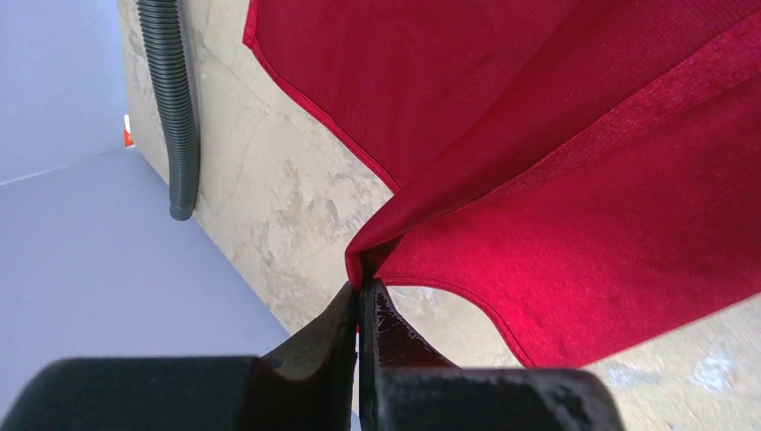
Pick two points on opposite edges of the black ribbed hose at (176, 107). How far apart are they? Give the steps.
Actual span: about 2.5 cm
Edges: (158, 110), (192, 105)
Apparent span = sqrt((192 - 158)^2 + (110 - 105)^2) = 34 px
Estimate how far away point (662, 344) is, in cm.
16.4
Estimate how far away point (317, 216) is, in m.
0.283
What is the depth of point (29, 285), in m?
0.377
